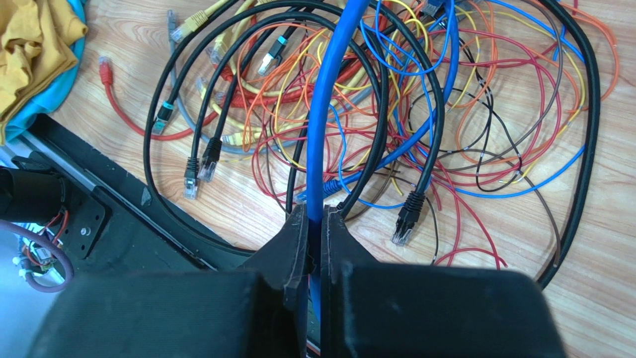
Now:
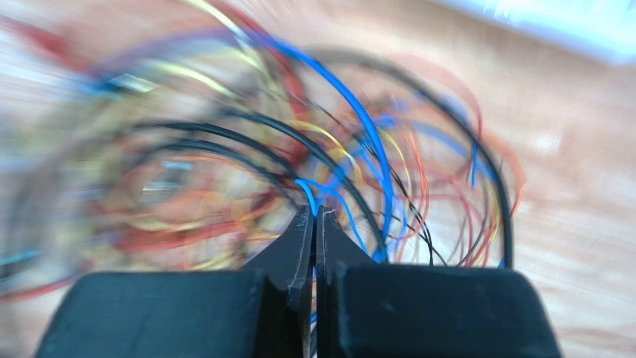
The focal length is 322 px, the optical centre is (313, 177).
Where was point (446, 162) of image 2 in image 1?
[528, 42]
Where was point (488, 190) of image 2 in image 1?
[574, 73]
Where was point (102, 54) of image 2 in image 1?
out of view
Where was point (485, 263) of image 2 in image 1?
[558, 147]
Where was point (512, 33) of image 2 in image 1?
out of view
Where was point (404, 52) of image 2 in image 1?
out of view
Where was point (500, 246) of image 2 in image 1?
[582, 133]
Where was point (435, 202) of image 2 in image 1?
[508, 81]
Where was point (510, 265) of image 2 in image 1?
[593, 149]
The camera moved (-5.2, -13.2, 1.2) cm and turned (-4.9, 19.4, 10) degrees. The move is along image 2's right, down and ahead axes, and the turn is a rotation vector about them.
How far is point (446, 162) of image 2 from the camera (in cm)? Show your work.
Same point in image 1: (528, 42)
Lens distortion: small
Corrected for the turn = (528, 42) rotated by (4.9, -19.4, -10) degrees = (376, 6)
Parallax in y = 6 - 162 = -156 px
Pixels from centre = 6 - 177 = -171 px
Depth = (focal length * move down - pixels from centre * move ahead) / parallax = (322 * (-13.2) - (-171) * 1.2) / (-156) = (-4250.4 - (-205.2)) / (-156) = -4045.2 / (-156) = 25.9 cm
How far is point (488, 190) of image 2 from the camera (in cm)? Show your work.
Same point in image 1: (574, 73)
Lens distortion: small
Corrected for the turn = (574, 73) rotated by (4.9, -19.4, -10) degrees = (414, 33)
Parallax in y = 33 - 190 = -157 px
Pixels from centre = 33 - 177 = -144 px
Depth = (focal length * move down - pixels from centre * move ahead) / parallax = (322 * (-13.2) - (-144) * 1.2) / (-157) = (-4250.4 - (-172.8)) / (-157) = -4077.6 / (-157) = 26.0 cm
